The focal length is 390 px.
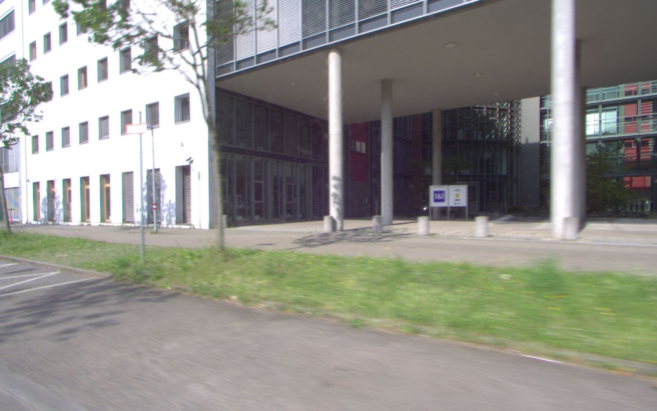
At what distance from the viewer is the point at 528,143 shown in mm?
40935

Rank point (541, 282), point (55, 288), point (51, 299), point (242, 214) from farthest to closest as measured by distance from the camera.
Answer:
1. point (242, 214)
2. point (55, 288)
3. point (51, 299)
4. point (541, 282)

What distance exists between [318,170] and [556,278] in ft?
75.8

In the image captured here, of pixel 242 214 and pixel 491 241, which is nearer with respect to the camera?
pixel 491 241

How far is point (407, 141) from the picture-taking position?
3977cm

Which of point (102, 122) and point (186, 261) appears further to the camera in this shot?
point (102, 122)

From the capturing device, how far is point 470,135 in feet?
131

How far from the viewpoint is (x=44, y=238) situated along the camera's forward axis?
48.6 feet

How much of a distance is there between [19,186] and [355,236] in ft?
113

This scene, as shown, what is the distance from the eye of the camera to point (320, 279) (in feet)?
20.9

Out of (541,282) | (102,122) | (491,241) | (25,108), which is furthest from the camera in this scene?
(102,122)

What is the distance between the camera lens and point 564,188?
35.8 feet

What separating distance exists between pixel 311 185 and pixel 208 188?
922 centimetres

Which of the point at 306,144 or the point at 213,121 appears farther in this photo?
the point at 306,144

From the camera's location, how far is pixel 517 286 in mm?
5393

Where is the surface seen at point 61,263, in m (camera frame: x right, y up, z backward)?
(-6.65, -1.40, -9.88)

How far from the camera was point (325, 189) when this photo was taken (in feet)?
92.9

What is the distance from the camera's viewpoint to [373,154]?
3396 centimetres

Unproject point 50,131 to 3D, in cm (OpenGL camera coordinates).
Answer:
(-2078, 529, -2993)

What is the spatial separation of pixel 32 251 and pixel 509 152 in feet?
134

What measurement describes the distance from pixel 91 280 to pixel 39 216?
98.3ft

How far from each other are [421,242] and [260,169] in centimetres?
1633

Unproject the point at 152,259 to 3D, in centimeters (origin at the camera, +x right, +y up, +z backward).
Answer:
(-394, -118, -883)
